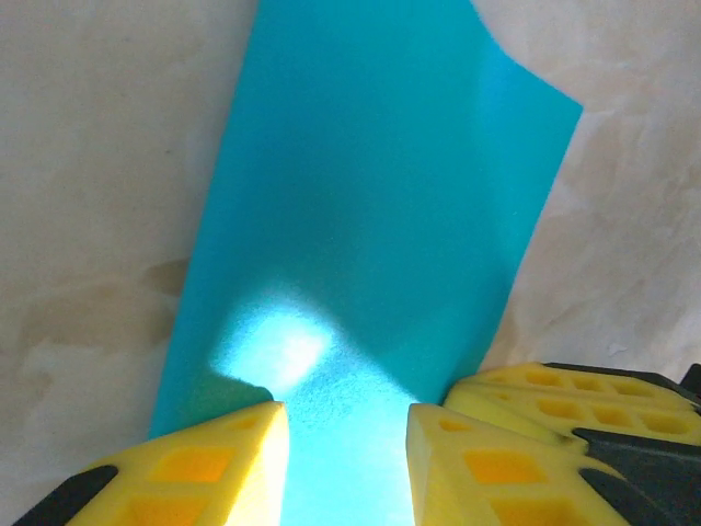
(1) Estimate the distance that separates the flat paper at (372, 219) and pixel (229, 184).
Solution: 1.3 inches
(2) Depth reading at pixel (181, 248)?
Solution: 3.0 inches
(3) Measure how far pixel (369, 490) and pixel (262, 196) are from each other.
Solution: 3.8 inches
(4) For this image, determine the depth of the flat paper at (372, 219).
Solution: 3.7 inches
